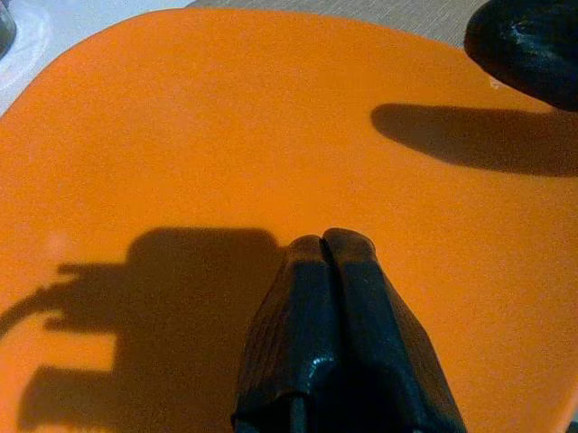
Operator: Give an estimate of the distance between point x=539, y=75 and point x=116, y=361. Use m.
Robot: 0.154
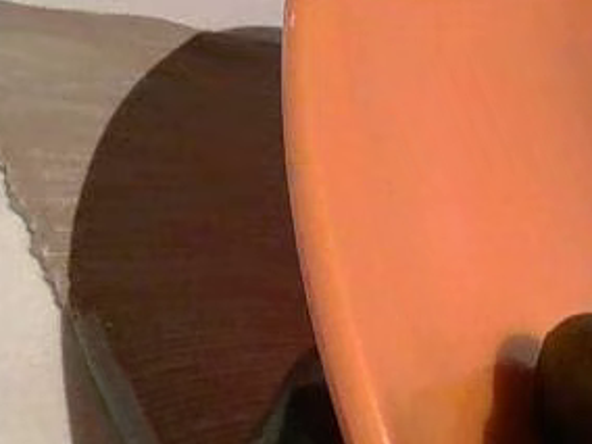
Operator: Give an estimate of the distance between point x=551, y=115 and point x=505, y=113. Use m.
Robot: 0.018
